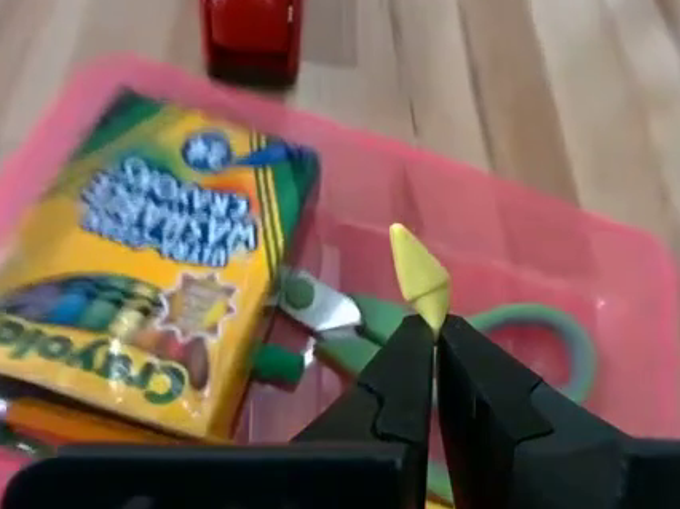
Planning a pinch grasp on the yellow-green crayon box near column 142, row 264: how wide is it? A rough figure will do. Approx. 8 cm
Estimate the camera's range to the yellow-green crayon box near column 142, row 264. A rough figure will do. Approx. 16 cm
Depth estimate for the green-handled scissors near column 541, row 335, please. A rough figure will do. Approx. 20 cm
